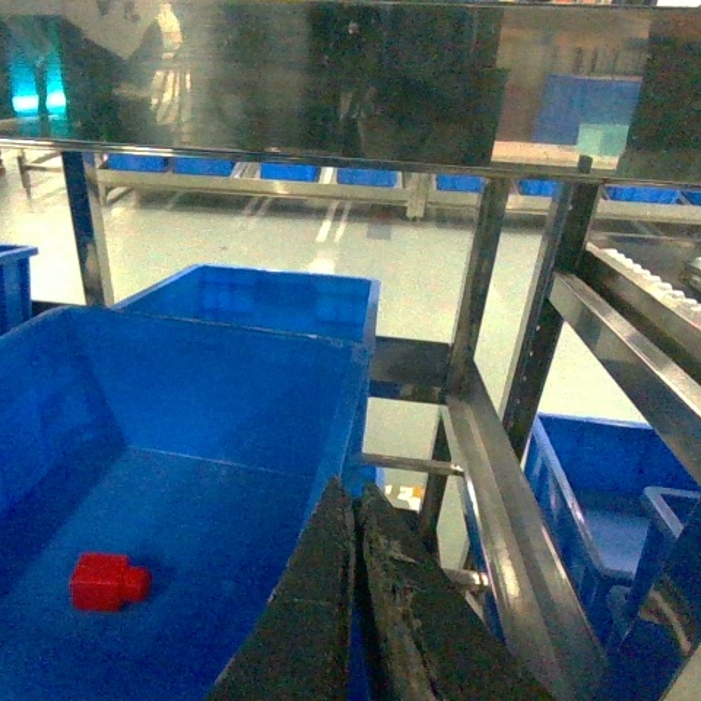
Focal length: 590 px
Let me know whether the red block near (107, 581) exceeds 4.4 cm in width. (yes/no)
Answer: yes
